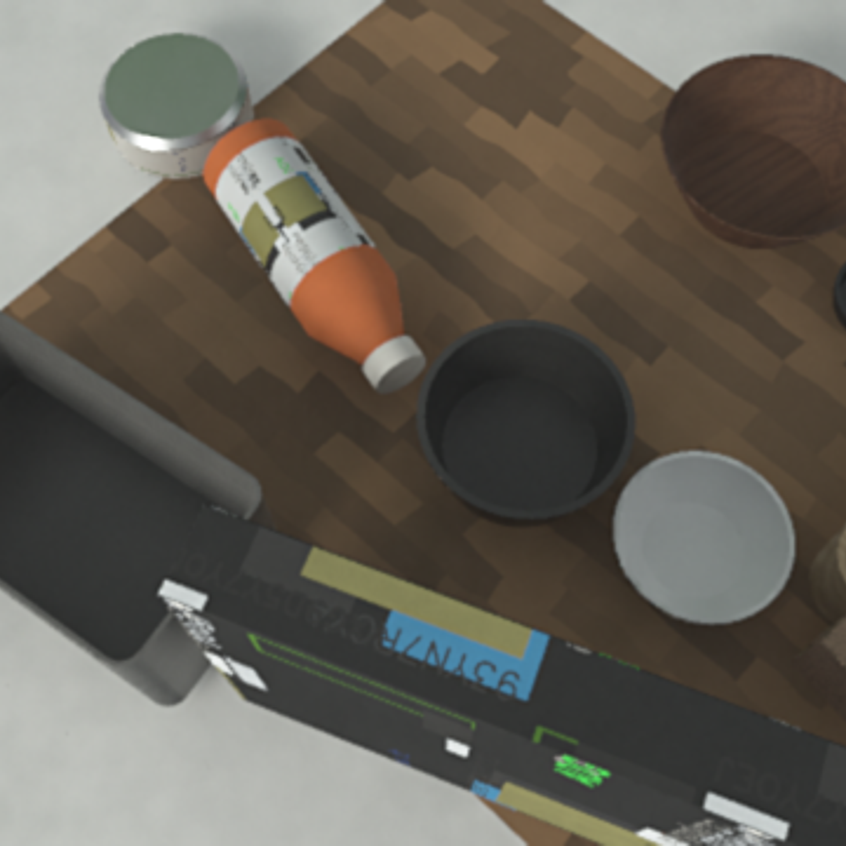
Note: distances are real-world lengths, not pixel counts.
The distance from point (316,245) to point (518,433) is 14 cm.
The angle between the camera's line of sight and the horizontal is 66 degrees.
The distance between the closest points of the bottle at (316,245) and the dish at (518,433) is 1 cm.
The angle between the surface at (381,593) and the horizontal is 0 degrees.
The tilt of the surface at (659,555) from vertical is 89 degrees.
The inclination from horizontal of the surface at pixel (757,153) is 0 degrees.
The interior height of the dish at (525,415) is 4 cm.
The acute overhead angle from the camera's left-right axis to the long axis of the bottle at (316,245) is 57 degrees.
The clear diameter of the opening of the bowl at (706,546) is 8 cm.
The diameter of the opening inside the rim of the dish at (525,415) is 10 cm.
